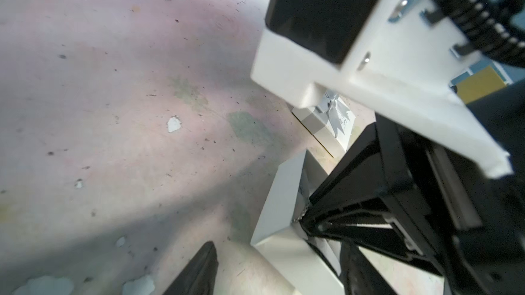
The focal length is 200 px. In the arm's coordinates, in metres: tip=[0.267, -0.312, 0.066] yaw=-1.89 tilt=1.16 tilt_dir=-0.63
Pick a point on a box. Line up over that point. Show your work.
Box: at (281, 240)
Where the gripper would land: (231, 251)
Offset right in the image ≈ 0.016 m
Offset up in the image ≈ 0.004 m
Image right, in the arm's axes = (cos(yaw), sin(yaw)) = (cos(-1.89), sin(-1.89)) = (-0.314, -0.949)
Image up, in the arm's axes = (-sin(yaw), cos(yaw)) = (0.949, -0.314)
Move = offset right × image right + offset up × image up = 0.016 × (-0.314, -0.949) + 0.004 × (0.949, -0.314) = (-0.001, -0.016) m
Goal = tip + move = (0.267, -0.312) + (-0.001, -0.016) = (0.266, -0.328) m
Length of the move = √((-0.001)² + (-0.016)²) = 0.016 m
Lined up before the move (within 0.02 m)? 0.016 < 0.02, so yes
